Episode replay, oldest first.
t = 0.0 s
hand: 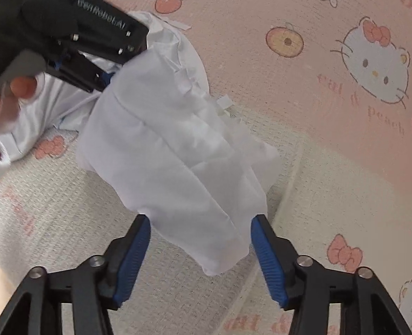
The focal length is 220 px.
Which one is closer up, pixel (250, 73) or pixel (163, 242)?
Pixel (163, 242)
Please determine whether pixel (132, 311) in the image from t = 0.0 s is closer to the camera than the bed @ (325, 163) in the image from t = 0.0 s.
Yep
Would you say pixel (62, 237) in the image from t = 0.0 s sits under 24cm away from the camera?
Yep
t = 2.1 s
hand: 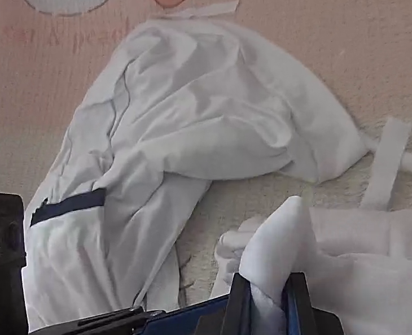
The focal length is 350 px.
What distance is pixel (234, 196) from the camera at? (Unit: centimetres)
About 22.2cm
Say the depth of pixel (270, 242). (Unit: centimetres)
About 10.6cm
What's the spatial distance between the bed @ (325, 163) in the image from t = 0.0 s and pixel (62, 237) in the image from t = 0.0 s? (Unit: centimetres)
About 28.4cm
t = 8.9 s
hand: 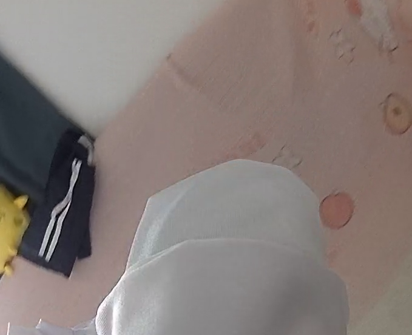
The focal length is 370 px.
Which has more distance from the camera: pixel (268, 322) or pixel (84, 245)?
Pixel (84, 245)
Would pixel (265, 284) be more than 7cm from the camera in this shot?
Yep
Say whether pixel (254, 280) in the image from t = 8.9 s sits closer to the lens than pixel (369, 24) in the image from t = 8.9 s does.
Yep
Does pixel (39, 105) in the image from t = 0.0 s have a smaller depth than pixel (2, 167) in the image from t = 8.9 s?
Yep
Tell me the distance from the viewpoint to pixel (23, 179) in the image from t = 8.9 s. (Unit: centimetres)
About 72.1cm
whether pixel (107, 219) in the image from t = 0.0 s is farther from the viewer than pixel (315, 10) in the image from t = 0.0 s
Nope
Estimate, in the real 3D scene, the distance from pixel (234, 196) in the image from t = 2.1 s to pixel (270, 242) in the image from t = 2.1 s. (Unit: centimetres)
About 11.6cm
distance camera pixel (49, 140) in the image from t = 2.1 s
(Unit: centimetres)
About 47.2cm
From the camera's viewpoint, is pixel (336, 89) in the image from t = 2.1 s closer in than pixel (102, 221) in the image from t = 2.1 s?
Yep
